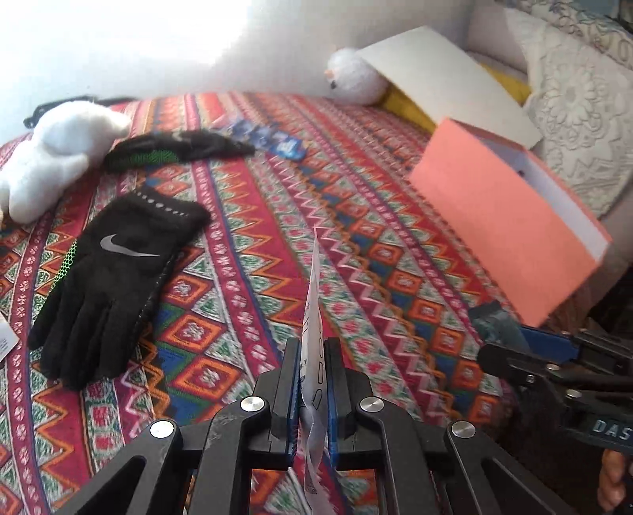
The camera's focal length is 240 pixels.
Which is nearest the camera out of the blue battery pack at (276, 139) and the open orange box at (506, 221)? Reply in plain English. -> That's the open orange box.
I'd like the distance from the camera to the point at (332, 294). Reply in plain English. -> Estimated at 22.5 cm.
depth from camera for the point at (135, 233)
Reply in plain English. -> The depth is 21.4 cm.
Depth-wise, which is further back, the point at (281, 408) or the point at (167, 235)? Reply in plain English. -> The point at (167, 235) is more distant.
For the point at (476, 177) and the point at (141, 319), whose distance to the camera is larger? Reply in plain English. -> Probably the point at (476, 177).
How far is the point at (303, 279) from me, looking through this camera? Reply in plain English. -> I'd say 22.7 cm.
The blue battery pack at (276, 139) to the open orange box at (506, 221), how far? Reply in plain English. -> They're about 35.8 cm apart.
